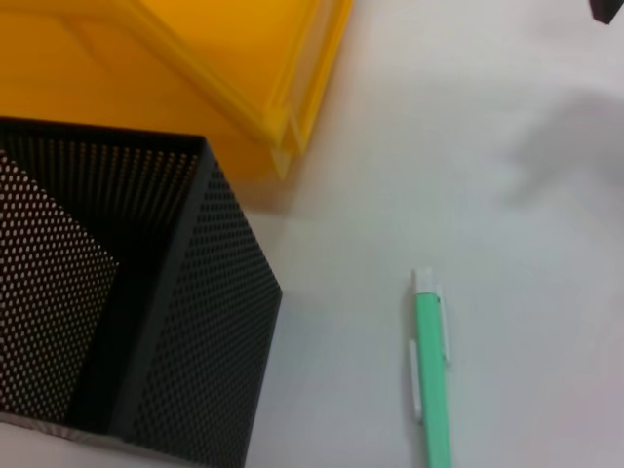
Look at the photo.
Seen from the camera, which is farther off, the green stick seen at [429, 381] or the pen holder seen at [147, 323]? The green stick.
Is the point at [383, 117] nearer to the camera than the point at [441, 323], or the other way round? The point at [441, 323].
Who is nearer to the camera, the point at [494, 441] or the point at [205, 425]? The point at [205, 425].
